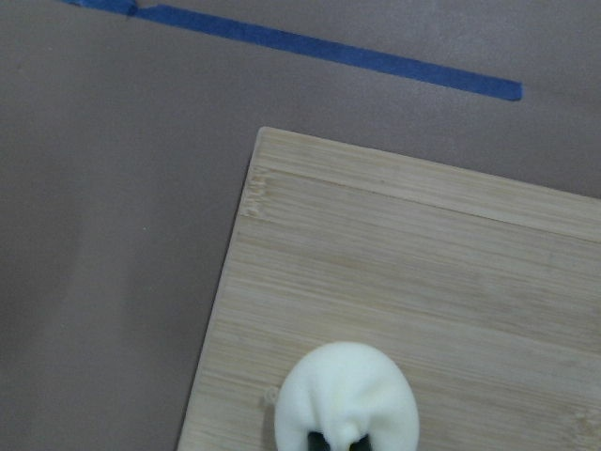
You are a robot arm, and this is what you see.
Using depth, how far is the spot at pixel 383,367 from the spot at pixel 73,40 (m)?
0.210 meters

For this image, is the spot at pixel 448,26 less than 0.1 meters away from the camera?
no

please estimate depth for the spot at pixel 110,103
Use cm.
21.1 centimeters

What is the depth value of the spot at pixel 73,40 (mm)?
215 millimeters

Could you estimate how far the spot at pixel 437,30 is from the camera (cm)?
21.5 centimeters

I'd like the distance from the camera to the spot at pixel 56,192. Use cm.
20.5 centimeters

